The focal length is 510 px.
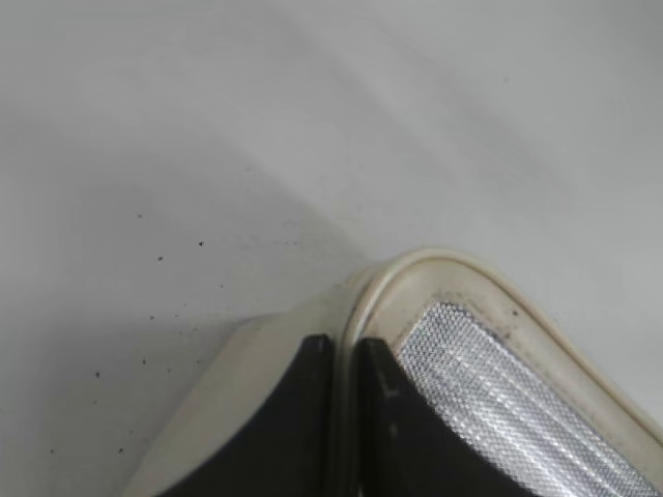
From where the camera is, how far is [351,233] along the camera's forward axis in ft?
0.603

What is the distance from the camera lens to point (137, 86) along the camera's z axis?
0.166 m

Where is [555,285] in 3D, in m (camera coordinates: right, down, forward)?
(0.086, 0.020, 0.199)

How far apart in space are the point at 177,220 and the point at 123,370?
0.162ft

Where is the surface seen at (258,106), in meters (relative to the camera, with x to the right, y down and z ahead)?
(-0.027, -0.045, 0.178)

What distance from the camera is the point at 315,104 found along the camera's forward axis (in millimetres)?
183

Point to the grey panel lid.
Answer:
[487,405]

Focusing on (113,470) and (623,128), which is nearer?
(113,470)

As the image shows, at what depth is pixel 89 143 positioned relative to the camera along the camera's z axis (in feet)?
0.527

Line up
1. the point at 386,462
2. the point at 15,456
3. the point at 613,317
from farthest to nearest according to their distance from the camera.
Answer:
1. the point at 613,317
2. the point at 15,456
3. the point at 386,462

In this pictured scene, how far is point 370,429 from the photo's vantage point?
0.271 ft

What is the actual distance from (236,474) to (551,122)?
187 millimetres

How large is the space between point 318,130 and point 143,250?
0.238 feet

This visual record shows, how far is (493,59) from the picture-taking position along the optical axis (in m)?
0.200

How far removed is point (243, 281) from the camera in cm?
17.2

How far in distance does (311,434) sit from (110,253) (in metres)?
0.109

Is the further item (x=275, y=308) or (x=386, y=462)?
(x=275, y=308)

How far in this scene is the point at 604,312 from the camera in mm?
205
